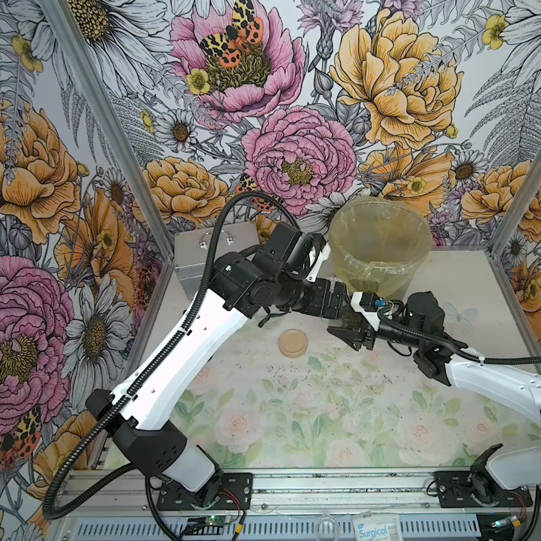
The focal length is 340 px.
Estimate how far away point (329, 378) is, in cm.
92.5
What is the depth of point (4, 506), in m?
0.616
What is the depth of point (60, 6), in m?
0.710
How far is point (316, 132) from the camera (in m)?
0.951
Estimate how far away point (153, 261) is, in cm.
117.1
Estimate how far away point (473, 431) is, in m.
0.840
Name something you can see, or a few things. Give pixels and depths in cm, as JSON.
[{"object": "loose beige lid", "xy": [292, 343], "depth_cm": 99.6}, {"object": "yellow bin liner bag", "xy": [378, 243], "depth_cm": 102.3}]
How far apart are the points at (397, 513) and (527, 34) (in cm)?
109.8
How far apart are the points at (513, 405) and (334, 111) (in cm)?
78.8
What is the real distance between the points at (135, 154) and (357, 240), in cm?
69.1
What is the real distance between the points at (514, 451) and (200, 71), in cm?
105.0
